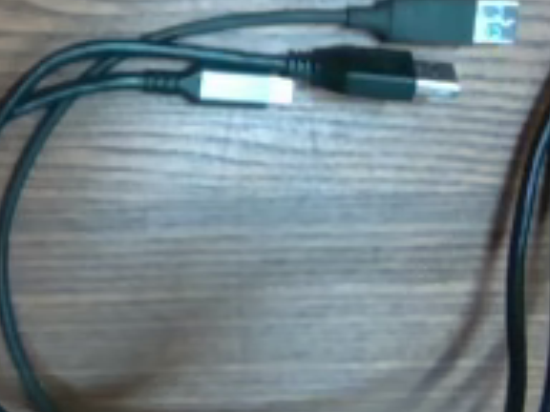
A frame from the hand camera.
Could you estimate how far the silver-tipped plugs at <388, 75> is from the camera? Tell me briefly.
The distance between the lens and the silver-tipped plugs at <388, 75> is 260 millimeters.
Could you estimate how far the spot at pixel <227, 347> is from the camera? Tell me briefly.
The distance between the lens and the spot at pixel <227, 347> is 276 millimeters.
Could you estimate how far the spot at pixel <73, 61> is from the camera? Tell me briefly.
The distance between the lens and the spot at pixel <73, 61> is 259 millimeters.
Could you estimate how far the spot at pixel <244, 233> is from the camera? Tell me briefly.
The distance between the lens and the spot at pixel <244, 233> is 274 millimeters.
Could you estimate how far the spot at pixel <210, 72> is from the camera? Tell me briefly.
The distance between the lens and the spot at pixel <210, 72> is 264 millimeters.
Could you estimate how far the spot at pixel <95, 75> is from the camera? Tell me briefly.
The distance between the lens and the spot at pixel <95, 75> is 261 millimeters.
